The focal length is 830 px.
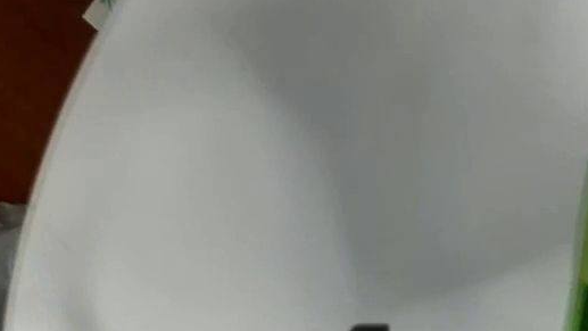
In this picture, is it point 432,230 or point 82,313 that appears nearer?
point 432,230

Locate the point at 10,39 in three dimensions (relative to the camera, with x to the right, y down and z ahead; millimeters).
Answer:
(-303, -134, 1020)

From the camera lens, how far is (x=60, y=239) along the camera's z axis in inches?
9.56

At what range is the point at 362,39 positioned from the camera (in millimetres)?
210

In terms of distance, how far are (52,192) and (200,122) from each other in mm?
46

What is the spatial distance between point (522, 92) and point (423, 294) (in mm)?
60

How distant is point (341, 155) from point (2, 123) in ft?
2.943

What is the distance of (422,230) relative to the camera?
219mm

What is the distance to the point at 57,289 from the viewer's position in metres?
0.247

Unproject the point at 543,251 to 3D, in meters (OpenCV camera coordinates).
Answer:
(0.065, 0.022, 0.212)

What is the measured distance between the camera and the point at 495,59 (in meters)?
0.203

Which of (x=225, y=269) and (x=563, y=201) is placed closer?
(x=563, y=201)

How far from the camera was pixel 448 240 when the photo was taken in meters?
0.218

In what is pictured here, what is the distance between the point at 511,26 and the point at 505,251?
58 mm

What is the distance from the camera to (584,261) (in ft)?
0.673

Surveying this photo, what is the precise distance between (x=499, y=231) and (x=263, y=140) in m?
0.066

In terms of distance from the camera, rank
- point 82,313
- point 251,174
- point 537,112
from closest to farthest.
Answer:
point 537,112, point 251,174, point 82,313

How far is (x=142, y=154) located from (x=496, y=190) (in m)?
0.093

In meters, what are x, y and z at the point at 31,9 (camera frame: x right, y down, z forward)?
(-0.277, -0.165, 1.007)

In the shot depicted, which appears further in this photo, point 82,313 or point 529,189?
point 82,313

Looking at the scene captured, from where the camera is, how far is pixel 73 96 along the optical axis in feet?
0.761

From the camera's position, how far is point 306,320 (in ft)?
0.764

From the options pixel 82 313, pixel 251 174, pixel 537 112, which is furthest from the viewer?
pixel 82 313
